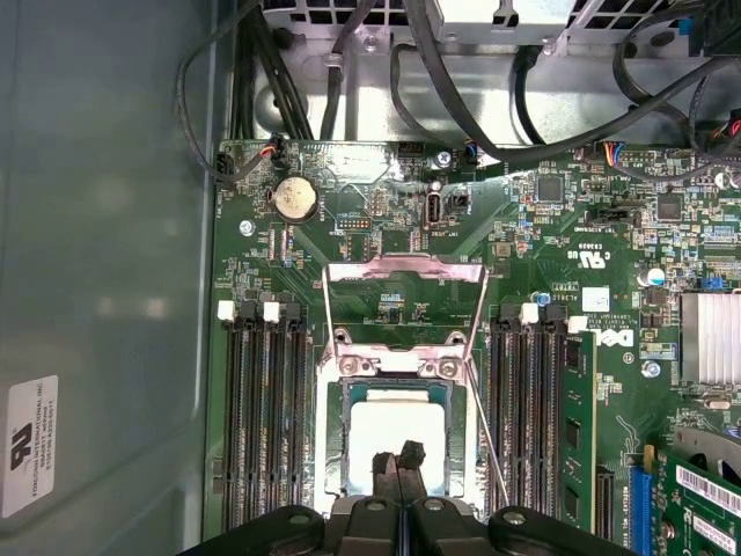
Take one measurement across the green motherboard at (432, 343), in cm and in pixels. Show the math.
Physical span ≈ 22.9 cm
Endpoints: (211, 336), (705, 352)
Span in pixels = √((705 - 211)² + (352 - 336)²) = 494 px
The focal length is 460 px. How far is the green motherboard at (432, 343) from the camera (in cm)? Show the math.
Distance = focal length × physical span / span in pixels = 460 × 22.9 / 494 = 21.3 cm
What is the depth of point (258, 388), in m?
0.217
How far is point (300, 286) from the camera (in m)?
0.222
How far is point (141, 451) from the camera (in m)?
0.163
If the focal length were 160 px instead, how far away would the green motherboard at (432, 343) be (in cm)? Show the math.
Distance = focal length × physical span / span in pixels = 160 × 22.9 / 494 = 7.4 cm
